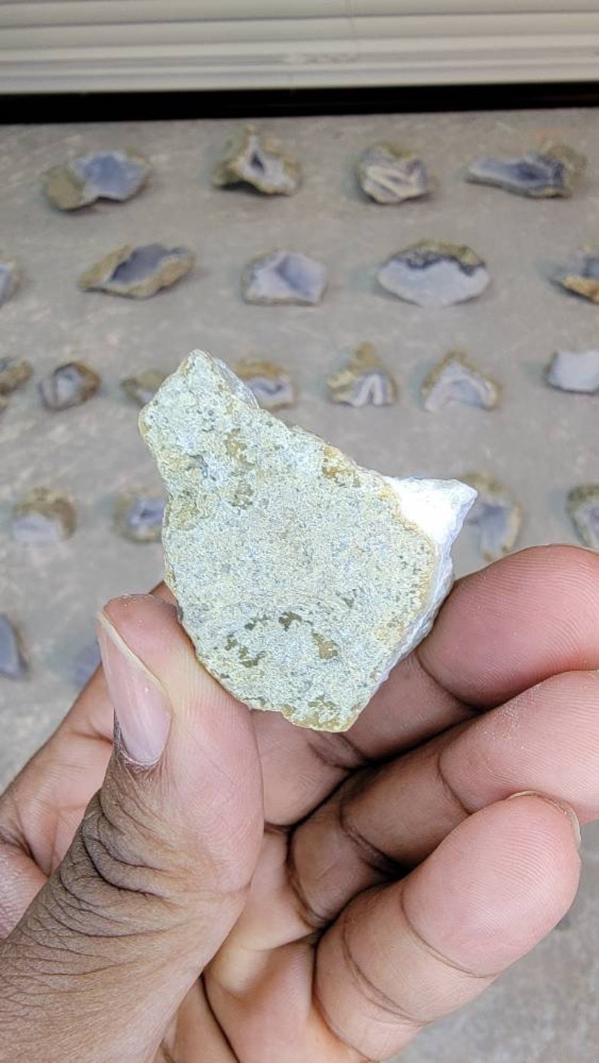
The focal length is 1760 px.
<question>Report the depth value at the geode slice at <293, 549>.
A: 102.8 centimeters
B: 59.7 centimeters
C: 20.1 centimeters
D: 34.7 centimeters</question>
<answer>C: 20.1 centimeters</answer>
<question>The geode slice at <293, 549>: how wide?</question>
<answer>3.5 centimeters</answer>
